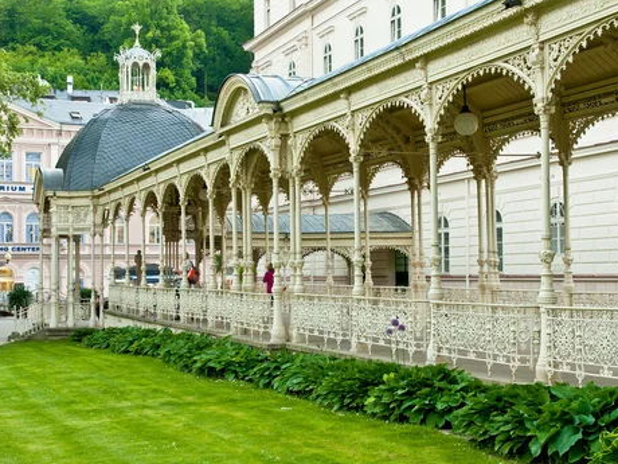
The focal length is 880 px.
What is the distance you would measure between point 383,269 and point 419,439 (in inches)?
1150

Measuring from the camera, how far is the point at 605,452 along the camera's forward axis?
291 inches

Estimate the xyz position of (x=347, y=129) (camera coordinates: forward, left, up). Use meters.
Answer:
(15.02, -0.66, 1.75)

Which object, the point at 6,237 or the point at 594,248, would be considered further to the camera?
the point at 6,237

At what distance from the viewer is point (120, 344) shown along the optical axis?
23.9 m

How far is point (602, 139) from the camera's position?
81.4 ft

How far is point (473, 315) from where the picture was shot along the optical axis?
446 inches

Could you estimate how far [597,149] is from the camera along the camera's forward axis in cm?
2473

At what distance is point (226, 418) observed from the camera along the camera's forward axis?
12.0 m

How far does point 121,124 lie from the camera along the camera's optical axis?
113 feet

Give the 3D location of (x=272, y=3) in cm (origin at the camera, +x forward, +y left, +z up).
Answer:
(5150, 215, 1333)

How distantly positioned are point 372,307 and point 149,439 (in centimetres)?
453

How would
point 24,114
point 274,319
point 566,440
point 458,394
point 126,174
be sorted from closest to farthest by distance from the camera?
point 566,440 → point 458,394 → point 274,319 → point 126,174 → point 24,114

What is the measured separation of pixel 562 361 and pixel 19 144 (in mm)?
62571

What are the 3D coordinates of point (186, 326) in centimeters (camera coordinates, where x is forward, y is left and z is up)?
(2300, 320, -245)

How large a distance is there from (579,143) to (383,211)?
1255cm

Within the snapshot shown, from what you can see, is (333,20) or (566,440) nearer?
(566,440)

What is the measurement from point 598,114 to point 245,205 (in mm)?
8477

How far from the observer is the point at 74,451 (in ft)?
33.6

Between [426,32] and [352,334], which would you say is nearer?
[426,32]

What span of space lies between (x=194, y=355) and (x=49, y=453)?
26.5 ft

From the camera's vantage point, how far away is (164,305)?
25348 millimetres

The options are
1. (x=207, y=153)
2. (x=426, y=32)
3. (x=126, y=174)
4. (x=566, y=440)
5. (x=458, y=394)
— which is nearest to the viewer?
(x=566, y=440)
